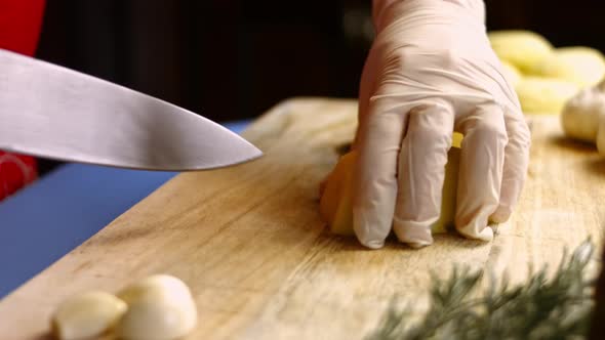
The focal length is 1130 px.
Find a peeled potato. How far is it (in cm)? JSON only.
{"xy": [344, 193], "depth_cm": 56.9}
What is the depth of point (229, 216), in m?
0.599
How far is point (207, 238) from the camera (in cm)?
57.2
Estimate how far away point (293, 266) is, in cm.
54.4
